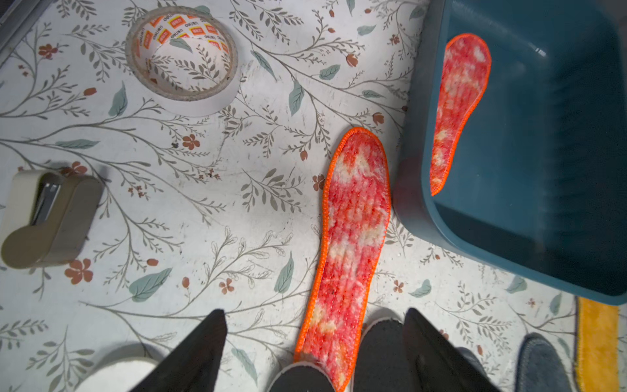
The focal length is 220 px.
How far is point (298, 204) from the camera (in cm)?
21.8
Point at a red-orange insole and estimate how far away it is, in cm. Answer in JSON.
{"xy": [356, 198], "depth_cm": 22.5}
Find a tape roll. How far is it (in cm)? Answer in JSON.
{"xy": [181, 49], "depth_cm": 21.7}
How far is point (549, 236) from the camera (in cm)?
26.9
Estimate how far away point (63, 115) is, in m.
0.184
